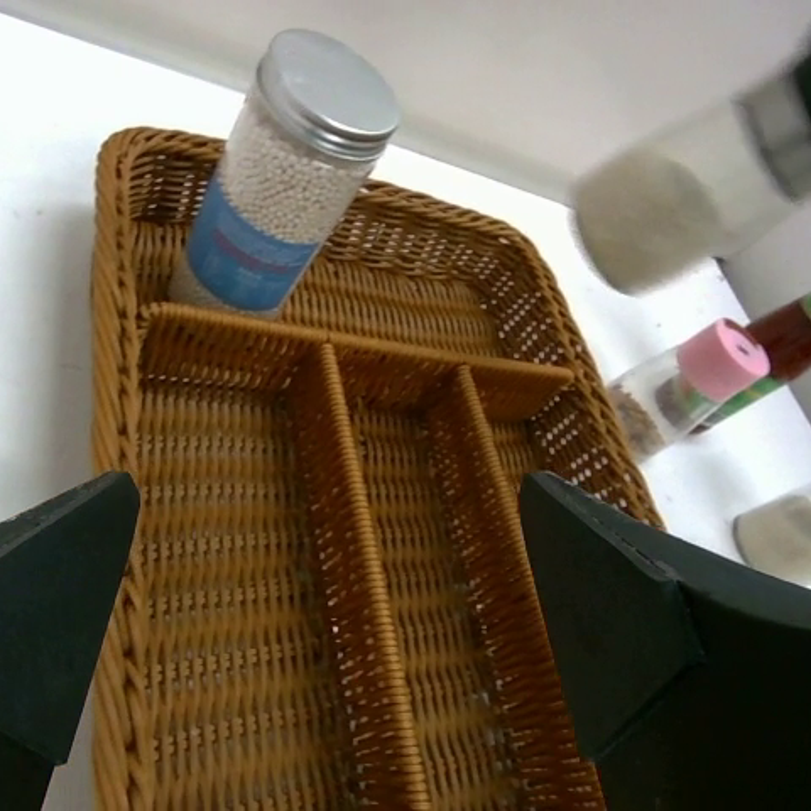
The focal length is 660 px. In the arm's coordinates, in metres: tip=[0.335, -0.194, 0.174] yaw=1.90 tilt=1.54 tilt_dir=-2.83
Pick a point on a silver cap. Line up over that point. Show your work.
Silver cap: at (326, 93)
Spot straight below the gripper: (154, 665)
Error right in the picture ≈ -0.006 m (measured in the arm's xy plane; from this camera angle, the point appears right of the landing spot)
Error up in the picture ≈ 0.169 m
Picture right, in the arm's axes = (cos(yaw), sin(yaw)) = (cos(1.90), sin(1.90)) = (-0.323, 0.946)
Picture up, in the arm's axes = (-sin(yaw), cos(yaw)) = (-0.946, -0.323)
Move = error right * picture right + error up * picture up = -0.006 * (-0.323, 0.946) + 0.169 * (-0.946, -0.323) = (-0.158, -0.060) m
New position = tip + move = (0.335, -0.194) + (-0.158, -0.060) = (0.177, -0.254) m
Distance to move = sqrt((-0.158)^2 + (-0.060)^2) = 0.169 m
Lined up already (within 0.02 m)? 0.169 >= 0.02, so no
